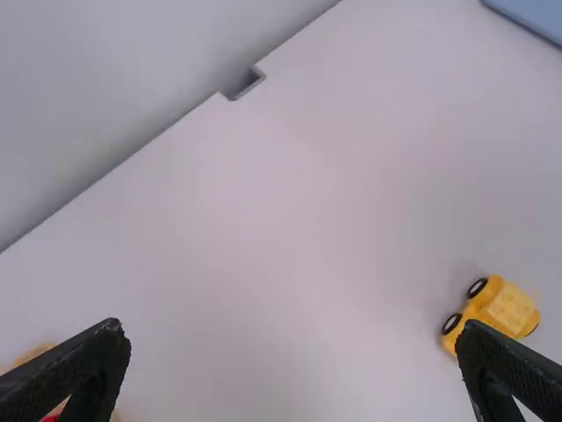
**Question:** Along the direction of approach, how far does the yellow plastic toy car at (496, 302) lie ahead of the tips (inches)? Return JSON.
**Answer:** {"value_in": 7.3}

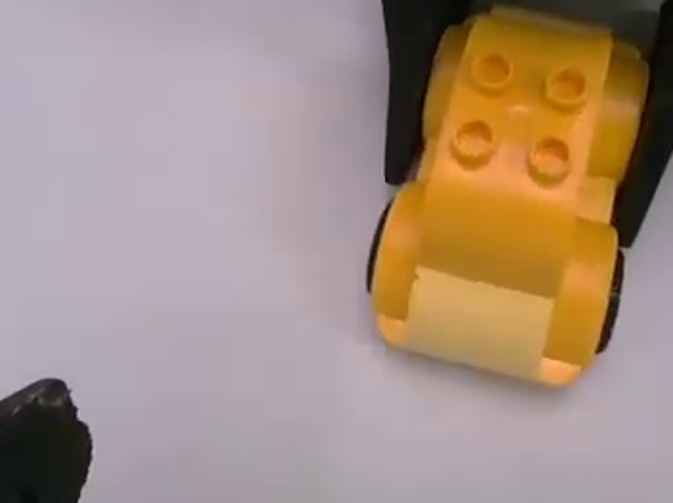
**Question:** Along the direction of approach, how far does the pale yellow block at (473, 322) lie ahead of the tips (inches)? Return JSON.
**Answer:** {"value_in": 2.8}

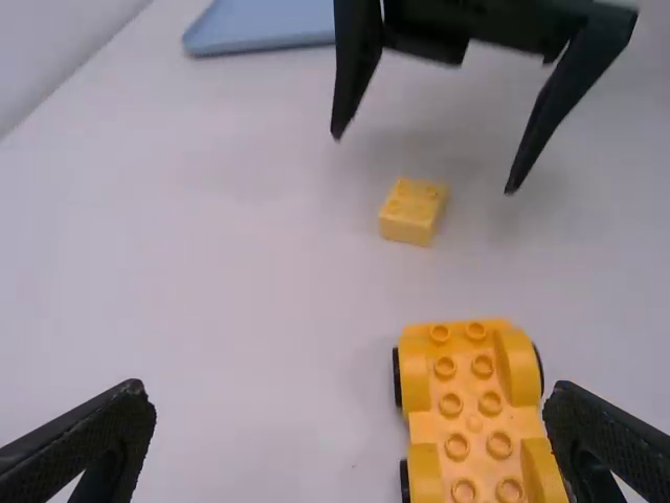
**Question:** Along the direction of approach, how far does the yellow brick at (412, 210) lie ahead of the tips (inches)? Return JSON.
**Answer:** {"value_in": 6.2}

